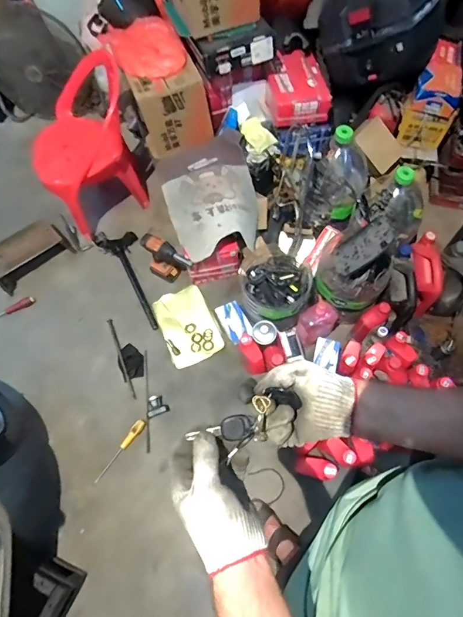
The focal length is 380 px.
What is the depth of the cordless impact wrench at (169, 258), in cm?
149.9
